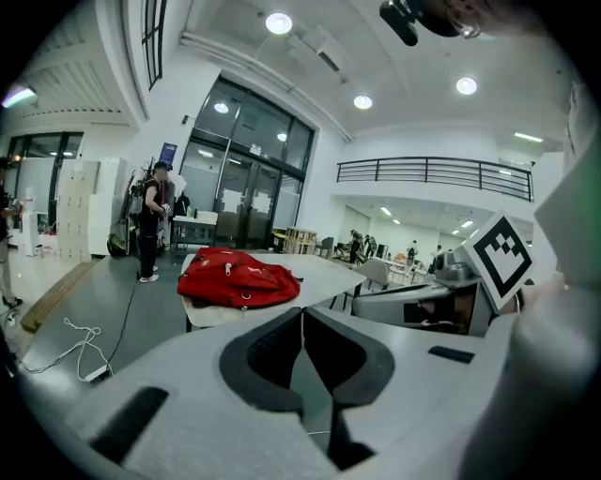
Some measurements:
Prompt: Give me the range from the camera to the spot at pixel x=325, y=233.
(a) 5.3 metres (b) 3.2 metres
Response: (a) 5.3 metres

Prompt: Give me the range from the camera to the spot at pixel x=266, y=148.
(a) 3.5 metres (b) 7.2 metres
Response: (a) 3.5 metres

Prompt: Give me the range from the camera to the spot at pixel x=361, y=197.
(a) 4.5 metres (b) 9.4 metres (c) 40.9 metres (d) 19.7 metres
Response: (a) 4.5 metres

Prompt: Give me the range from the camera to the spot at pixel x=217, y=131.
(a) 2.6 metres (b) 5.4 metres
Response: (a) 2.6 metres

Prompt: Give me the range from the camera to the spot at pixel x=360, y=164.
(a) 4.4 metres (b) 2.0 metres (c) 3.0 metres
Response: (a) 4.4 metres

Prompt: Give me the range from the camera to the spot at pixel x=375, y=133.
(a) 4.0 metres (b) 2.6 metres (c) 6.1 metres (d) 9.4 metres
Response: (a) 4.0 metres

